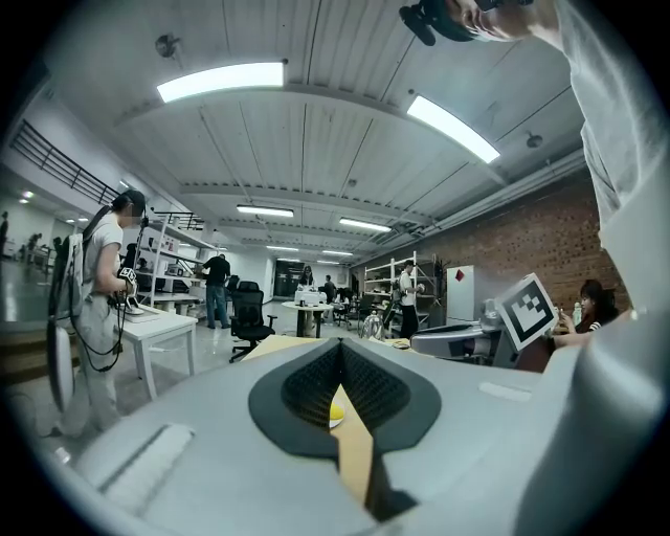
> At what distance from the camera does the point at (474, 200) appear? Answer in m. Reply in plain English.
Roughly 2.39 metres from the viewpoint.
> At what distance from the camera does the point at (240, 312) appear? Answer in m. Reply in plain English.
Roughly 2.05 metres from the viewpoint.
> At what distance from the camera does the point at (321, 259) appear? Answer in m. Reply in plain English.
Roughly 5.38 metres from the viewpoint.
